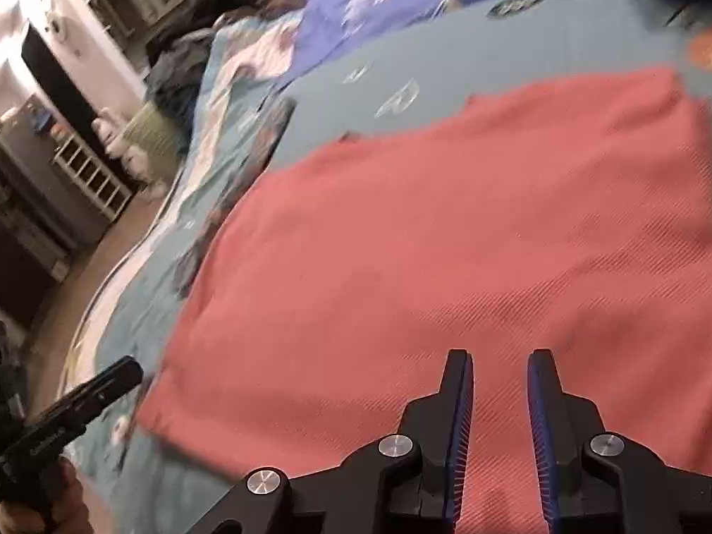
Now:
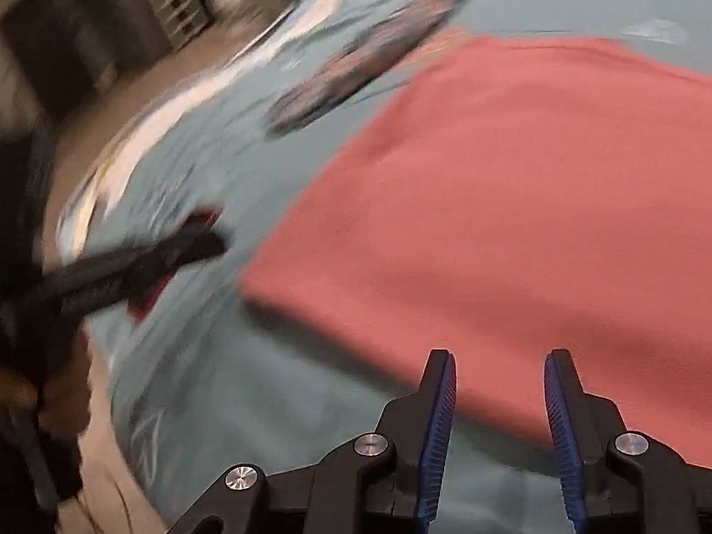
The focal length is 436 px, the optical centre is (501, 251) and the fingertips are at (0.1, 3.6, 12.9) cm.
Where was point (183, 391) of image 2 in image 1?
[142, 511]
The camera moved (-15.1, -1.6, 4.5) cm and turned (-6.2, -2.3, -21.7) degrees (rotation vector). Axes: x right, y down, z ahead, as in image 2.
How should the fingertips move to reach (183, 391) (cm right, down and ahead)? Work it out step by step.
Same point in image 1: (142, 511)
Lens distortion: too large to triangulate
Depth: about 19.0 cm
Right of the camera: about -18.1 cm
Down from the camera: about 8.0 cm
Offset = (right, down, depth) - fingertips = (-18.1, 8.0, 19.0) - (0.1, 3.6, 12.9) = (-18.2, 4.4, 6.1) cm
Is that point where the fingertips would close? no
